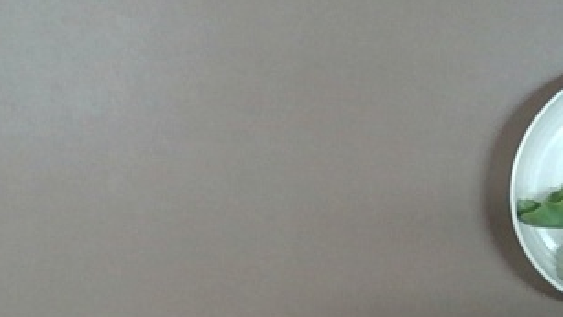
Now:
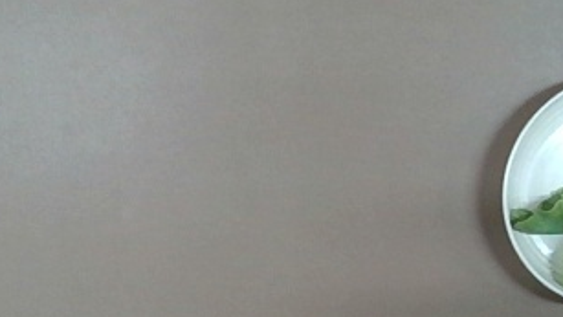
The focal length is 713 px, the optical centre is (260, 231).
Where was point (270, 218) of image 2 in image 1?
[264, 195]
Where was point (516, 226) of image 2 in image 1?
[522, 217]
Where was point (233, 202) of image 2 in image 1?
[227, 175]
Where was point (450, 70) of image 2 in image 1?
[463, 49]
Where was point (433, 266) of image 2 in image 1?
[433, 255]
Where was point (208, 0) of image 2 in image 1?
out of view
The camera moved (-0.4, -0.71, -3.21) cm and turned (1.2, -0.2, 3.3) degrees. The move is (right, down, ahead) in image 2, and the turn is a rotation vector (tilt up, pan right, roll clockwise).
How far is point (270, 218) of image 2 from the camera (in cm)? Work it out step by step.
In image 1: (264, 195)
Lens distortion: small
Without the rotation = (264, 195) rotated by (-1.2, 0.2, -3.3) degrees = (265, 210)
Parallax in y = 210 - 218 = -8 px, too small to triangulate
Depth by eye ≈ 61.8 cm
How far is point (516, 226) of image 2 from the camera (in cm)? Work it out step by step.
In image 1: (522, 217)
Lens distortion: small
Without the rotation = (522, 217) rotated by (-1.2, 0.2, -3.3) degrees = (524, 217)
Parallax in y = 217 - 226 = -9 px, too small to triangulate
Depth by eye ≈ 60.4 cm
